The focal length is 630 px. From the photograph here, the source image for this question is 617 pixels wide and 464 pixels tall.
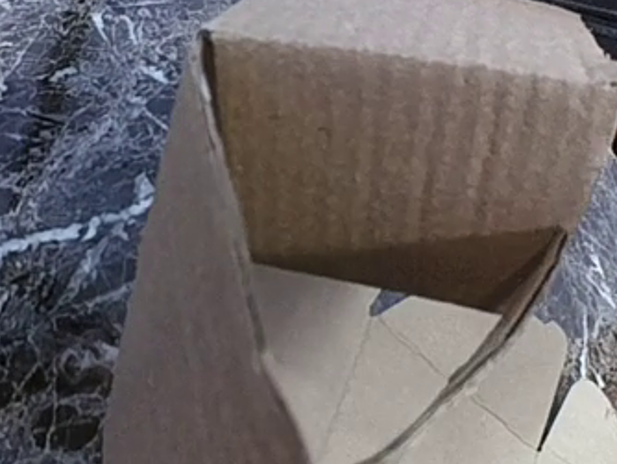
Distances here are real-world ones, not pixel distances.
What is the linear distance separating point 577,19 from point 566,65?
0.029m

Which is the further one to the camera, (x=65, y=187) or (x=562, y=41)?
(x=65, y=187)

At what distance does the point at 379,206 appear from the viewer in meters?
0.088

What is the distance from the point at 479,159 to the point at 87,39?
246 millimetres

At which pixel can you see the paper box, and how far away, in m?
[422,124], 0.082 m

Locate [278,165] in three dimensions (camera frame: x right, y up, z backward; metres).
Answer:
(-0.004, 0.009, -0.088)

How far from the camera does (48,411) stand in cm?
16.5

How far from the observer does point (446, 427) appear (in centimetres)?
23.2

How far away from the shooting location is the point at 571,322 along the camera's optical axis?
0.333 metres

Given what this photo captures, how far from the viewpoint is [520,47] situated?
0.277 ft

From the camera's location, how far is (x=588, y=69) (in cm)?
7.9

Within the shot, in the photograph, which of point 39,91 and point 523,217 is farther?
point 39,91

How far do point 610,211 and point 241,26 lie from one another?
0.453 m

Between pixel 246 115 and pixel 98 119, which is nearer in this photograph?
pixel 246 115

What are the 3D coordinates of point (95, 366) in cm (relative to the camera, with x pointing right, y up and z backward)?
(-6.4, -4.2, -18.2)

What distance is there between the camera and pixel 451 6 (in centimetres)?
10.0

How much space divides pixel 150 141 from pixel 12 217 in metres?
0.075

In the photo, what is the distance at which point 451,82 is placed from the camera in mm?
78
